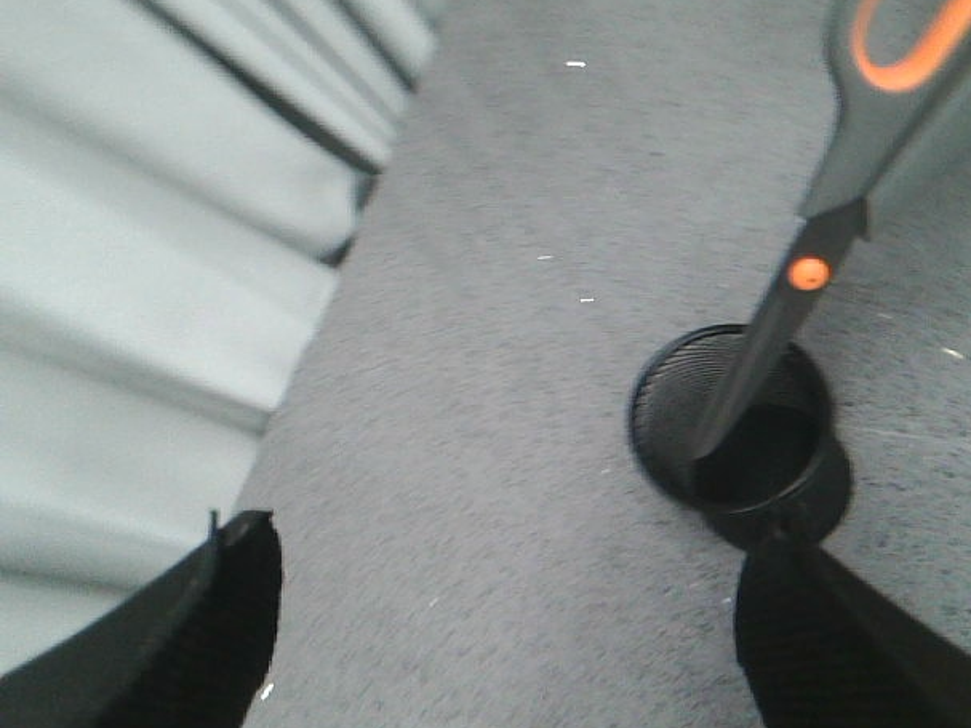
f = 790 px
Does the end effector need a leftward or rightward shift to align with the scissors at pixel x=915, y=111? Easy: right.
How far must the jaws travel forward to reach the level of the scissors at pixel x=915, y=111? Around 0.107 m to go.
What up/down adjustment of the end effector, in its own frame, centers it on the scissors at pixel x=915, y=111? Shift 0.057 m up.
